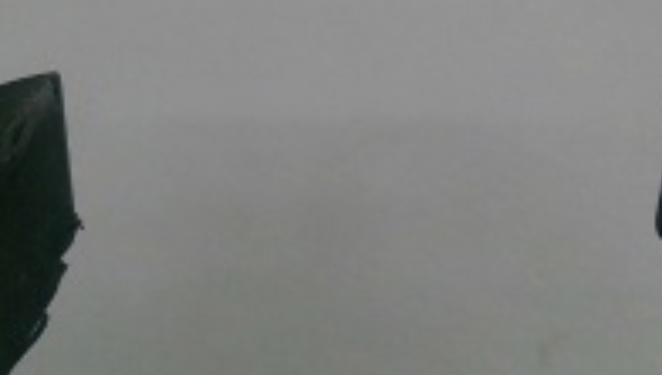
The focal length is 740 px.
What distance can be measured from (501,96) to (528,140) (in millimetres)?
16

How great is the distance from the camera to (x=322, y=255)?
0.172 meters

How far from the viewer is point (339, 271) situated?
0.169m

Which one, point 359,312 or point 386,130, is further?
point 386,130

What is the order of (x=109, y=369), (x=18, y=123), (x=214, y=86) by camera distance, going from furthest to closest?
(x=214, y=86) > (x=109, y=369) > (x=18, y=123)

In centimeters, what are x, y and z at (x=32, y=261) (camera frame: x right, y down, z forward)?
(-3.5, 0.9, 8.6)

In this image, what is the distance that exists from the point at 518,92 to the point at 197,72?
0.293 feet

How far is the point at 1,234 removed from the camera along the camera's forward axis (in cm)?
7.8

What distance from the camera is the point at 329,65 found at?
8.14 inches

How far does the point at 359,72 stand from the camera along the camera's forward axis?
0.676 feet

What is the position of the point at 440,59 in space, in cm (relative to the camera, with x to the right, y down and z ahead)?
(3.1, -3.7, 21.0)

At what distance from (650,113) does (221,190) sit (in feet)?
0.382

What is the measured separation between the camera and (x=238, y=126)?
193 mm

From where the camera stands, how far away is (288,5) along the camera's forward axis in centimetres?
22.1

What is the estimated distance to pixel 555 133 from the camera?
196 millimetres

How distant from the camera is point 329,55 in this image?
0.209 meters

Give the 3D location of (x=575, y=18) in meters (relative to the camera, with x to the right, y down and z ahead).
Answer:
(0.074, -0.052, 0.223)

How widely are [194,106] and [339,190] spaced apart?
0.047 meters

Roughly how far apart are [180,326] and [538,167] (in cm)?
9.6

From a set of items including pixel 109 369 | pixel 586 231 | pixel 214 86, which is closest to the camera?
pixel 109 369

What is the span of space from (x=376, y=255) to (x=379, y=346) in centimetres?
2.2

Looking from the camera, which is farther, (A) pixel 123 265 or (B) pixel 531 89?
(B) pixel 531 89

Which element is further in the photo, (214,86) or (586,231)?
(214,86)
